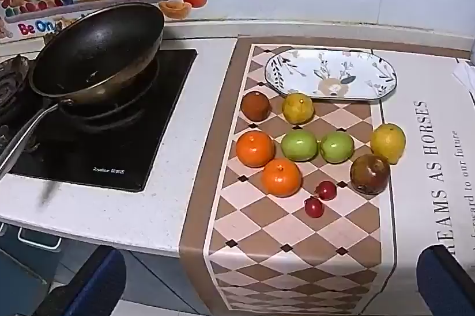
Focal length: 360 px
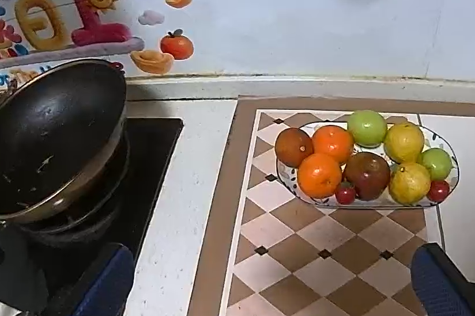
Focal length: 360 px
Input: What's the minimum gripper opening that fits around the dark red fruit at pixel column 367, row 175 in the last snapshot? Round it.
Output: 6 cm
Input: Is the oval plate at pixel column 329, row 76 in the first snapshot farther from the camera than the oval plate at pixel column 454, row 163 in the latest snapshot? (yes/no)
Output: Yes
